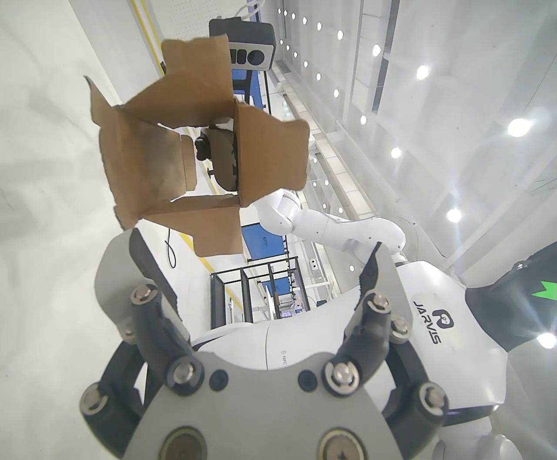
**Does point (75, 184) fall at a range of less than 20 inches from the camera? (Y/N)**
Y

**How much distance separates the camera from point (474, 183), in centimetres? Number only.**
325.5

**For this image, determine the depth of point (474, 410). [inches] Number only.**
11.2

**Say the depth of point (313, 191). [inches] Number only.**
260.7

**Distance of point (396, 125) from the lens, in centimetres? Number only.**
434.8

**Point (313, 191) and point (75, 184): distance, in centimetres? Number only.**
671.6

